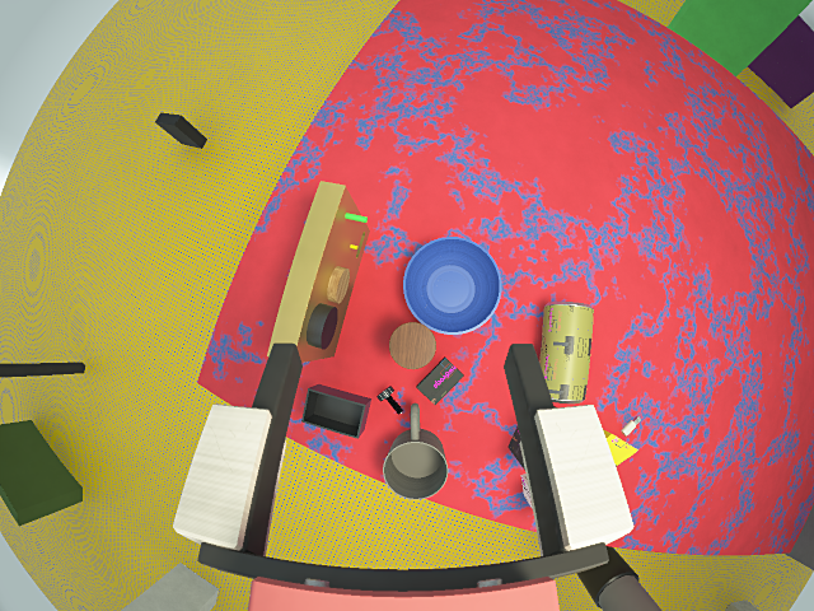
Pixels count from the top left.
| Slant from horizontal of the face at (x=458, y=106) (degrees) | 0 deg |
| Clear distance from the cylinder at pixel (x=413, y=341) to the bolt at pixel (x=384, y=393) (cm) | 3.7 centimetres |
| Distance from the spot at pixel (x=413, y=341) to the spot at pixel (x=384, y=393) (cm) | 9.9 centimetres |
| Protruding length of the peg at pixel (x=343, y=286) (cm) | 1.0 centimetres |
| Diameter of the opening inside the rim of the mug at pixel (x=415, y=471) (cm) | 7.3 centimetres |
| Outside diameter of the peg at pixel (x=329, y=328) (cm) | 4.5 centimetres |
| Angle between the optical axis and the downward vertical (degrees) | 6 deg |
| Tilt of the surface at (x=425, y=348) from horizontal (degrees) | 0 deg |
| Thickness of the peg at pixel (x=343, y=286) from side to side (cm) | 4.0 centimetres |
